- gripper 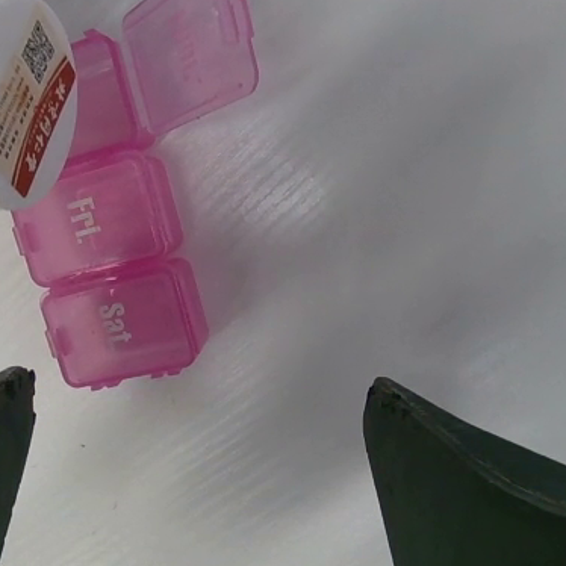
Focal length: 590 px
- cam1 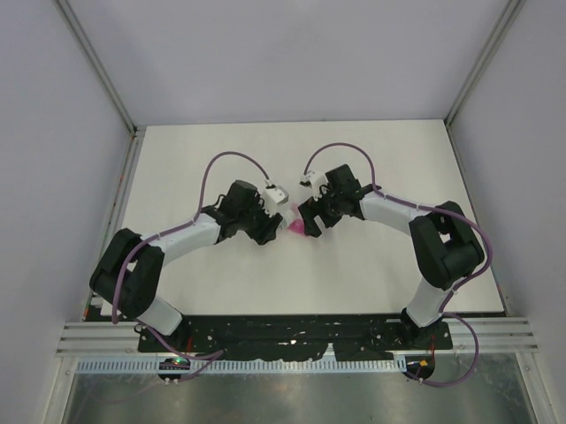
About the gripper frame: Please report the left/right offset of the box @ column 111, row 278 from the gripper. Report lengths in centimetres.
left: 2.2
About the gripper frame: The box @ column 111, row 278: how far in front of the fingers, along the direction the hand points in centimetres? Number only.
2.2
